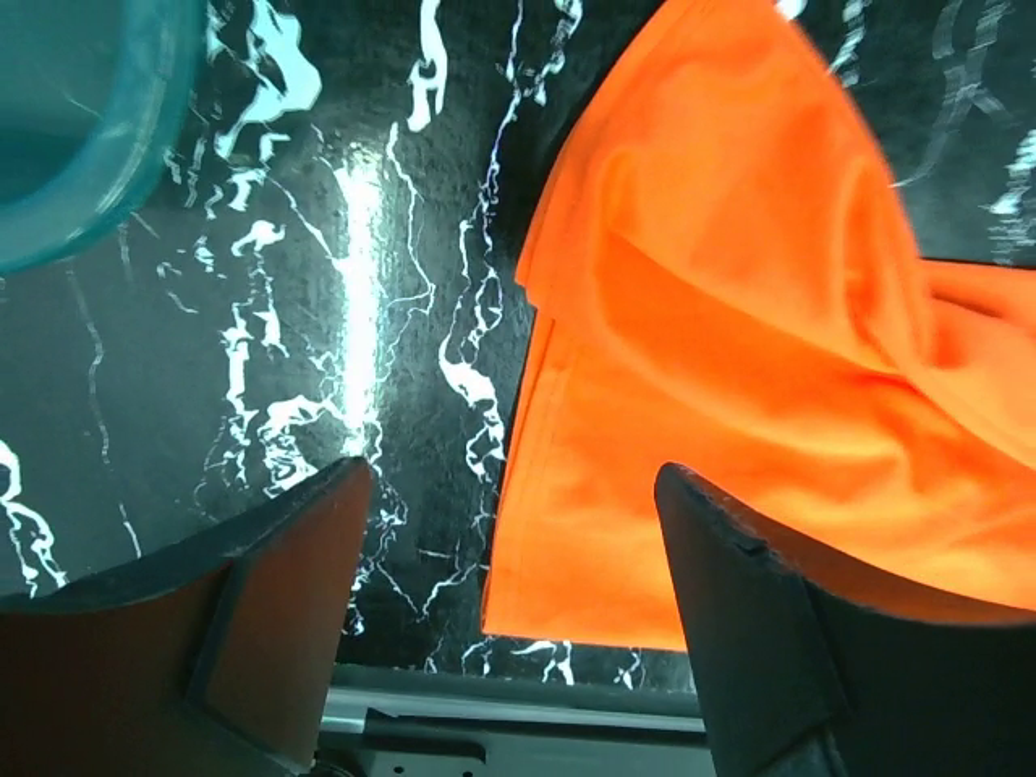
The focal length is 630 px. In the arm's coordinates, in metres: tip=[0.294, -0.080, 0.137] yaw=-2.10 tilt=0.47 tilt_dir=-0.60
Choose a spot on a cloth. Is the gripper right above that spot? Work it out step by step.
Cloth: at (747, 322)
Spot straight below the gripper: (504, 323)
Gap right in the picture ≈ 0.101 m
Gap up in the picture ≈ 0.004 m
Picture right, in the arm's axes = (cos(yaw), sin(yaw)) = (cos(-2.10), sin(-2.10)) = (-0.505, -0.863)
Picture up, in the arm's axes = (-sin(yaw), cos(yaw)) = (0.863, -0.505)
Move = gap right × picture right + gap up × picture up = 0.101 × (-0.505, -0.863) + 0.004 × (0.863, -0.505) = (-0.048, -0.089) m
Goal = tip + move = (0.294, -0.080) + (-0.048, -0.089) = (0.246, -0.169) m
Distance to move = √((-0.048)² + (-0.089)²) = 0.101 m
Lined up (within 0.02 m)? 0.101 ≥ 0.02, so no
